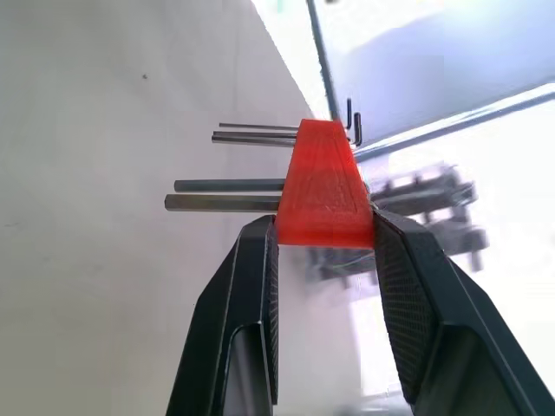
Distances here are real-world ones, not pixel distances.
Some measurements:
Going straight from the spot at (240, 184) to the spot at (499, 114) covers 108 centimeters.
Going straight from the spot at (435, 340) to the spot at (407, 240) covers 2 centimeters.
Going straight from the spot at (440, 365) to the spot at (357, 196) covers 5 centimeters.
